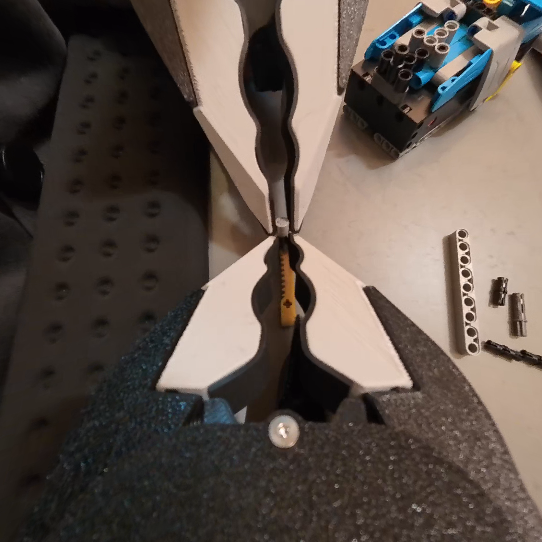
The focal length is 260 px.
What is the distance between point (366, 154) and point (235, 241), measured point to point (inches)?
4.2 inches
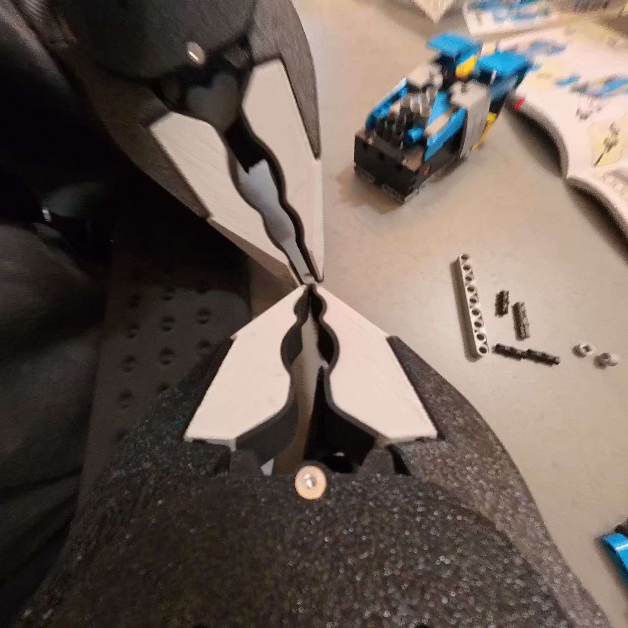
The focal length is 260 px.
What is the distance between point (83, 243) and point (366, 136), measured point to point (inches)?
8.7 inches
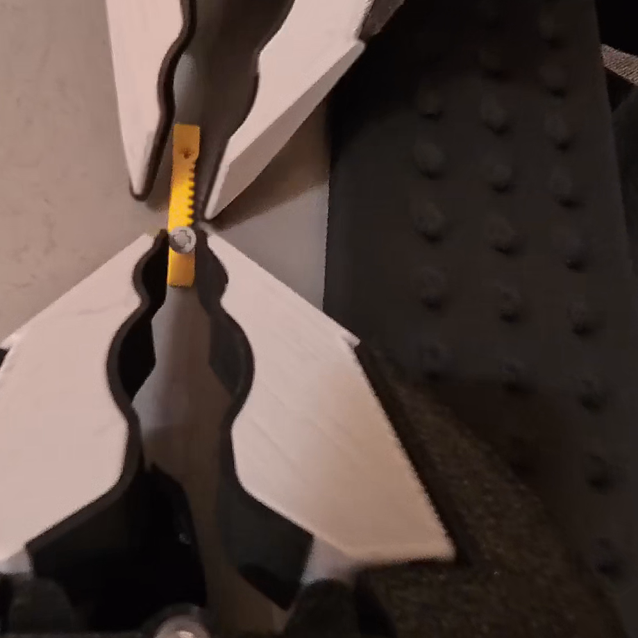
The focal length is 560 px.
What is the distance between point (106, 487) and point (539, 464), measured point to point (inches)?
5.3 inches
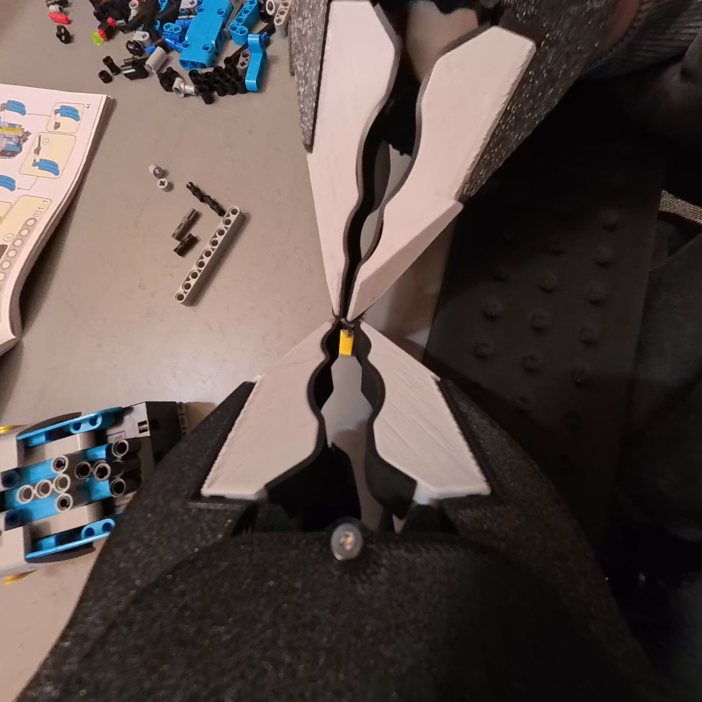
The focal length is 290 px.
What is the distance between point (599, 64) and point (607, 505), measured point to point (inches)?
8.1 inches
